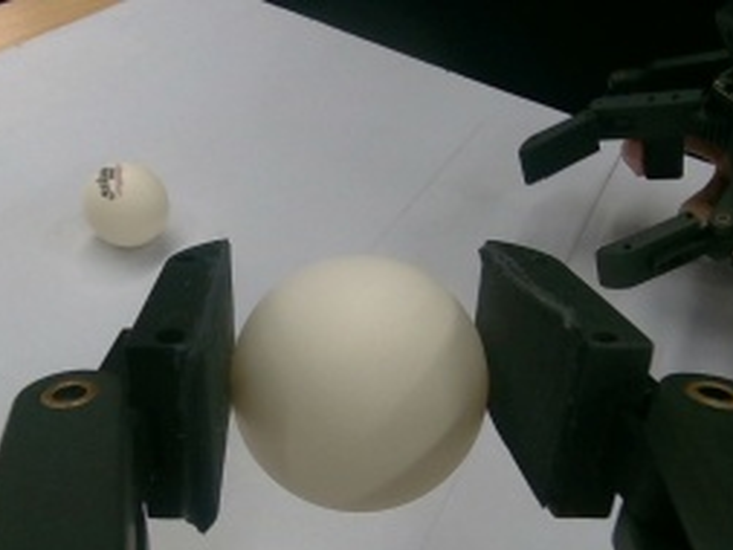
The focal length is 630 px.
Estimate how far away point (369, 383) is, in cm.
9.7
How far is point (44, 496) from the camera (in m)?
0.061
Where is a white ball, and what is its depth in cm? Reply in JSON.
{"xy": [126, 192], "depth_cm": 28.4}
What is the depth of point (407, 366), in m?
0.099
